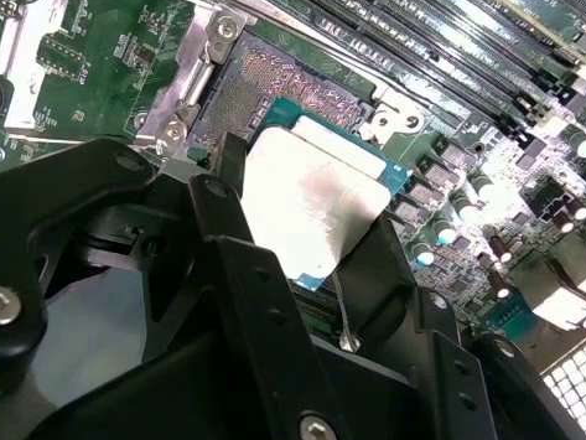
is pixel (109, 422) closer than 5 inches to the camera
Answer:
yes
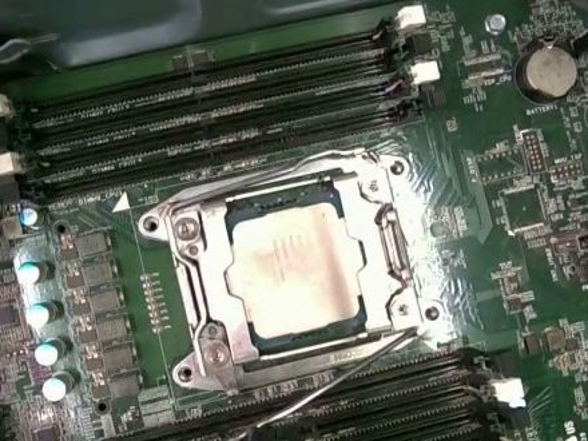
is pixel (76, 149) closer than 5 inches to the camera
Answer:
no
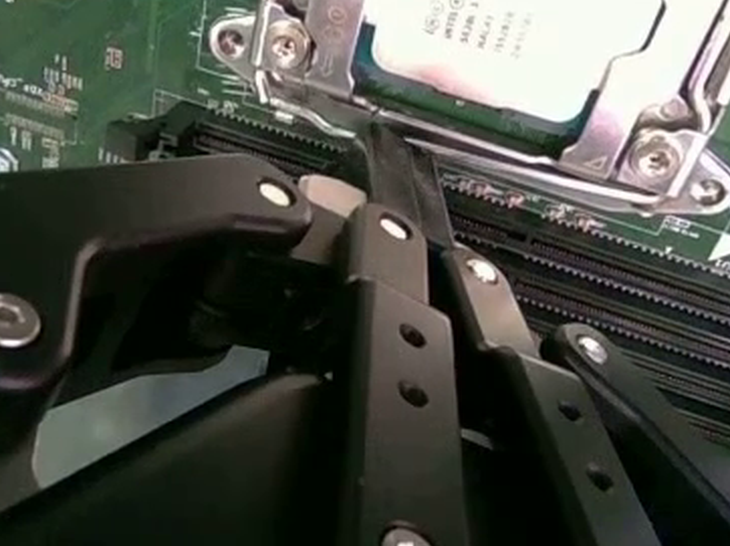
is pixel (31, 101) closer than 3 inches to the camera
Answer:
no
